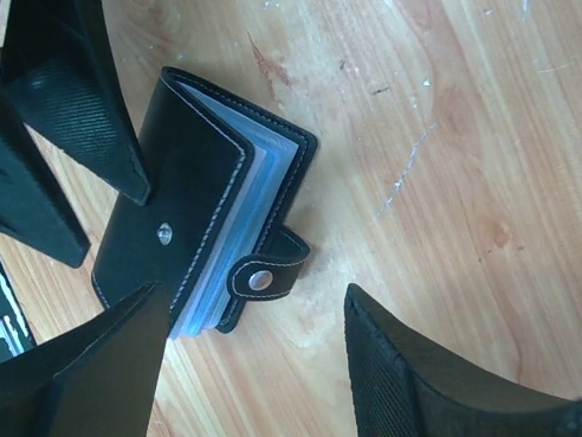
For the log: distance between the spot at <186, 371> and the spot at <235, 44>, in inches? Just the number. 6.4
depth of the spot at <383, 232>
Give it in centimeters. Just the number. 21.0
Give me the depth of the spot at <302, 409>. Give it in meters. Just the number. 0.239
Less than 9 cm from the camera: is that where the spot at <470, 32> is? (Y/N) N
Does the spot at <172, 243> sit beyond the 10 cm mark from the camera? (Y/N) Y
